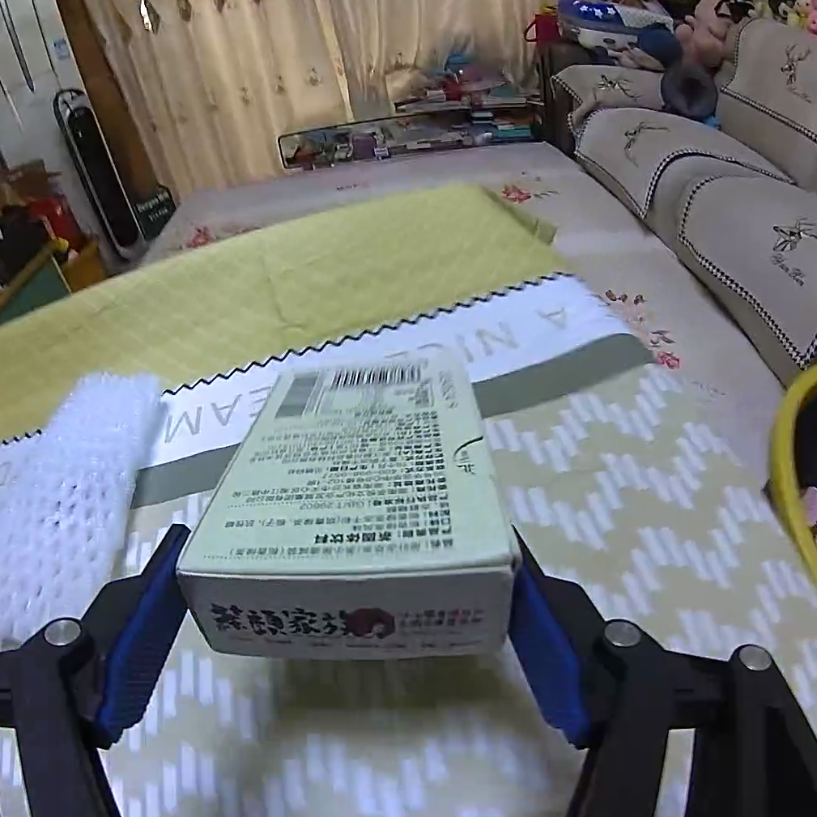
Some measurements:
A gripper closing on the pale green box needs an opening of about 7.0 centimeters.
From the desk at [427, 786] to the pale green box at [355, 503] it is 9.2 centimeters.
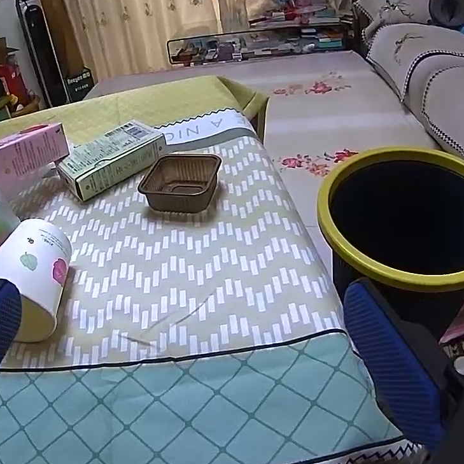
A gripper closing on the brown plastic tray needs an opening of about 7.8 centimeters.
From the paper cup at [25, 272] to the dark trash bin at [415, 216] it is 49.6 centimeters.
